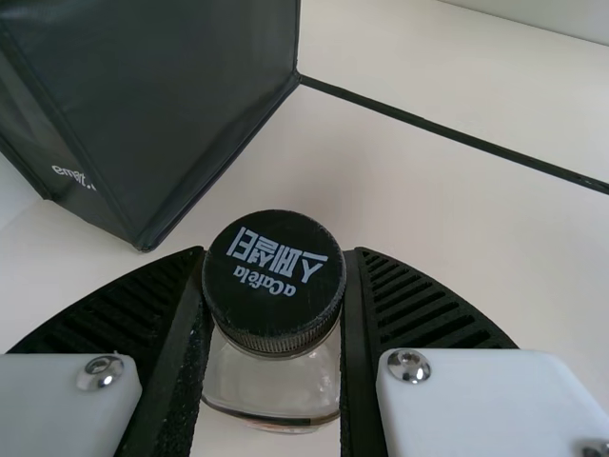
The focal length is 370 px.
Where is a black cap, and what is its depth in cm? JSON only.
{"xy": [273, 267], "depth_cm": 10.4}
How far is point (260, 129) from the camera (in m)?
0.421
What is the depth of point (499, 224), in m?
0.359
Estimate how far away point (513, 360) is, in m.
0.069
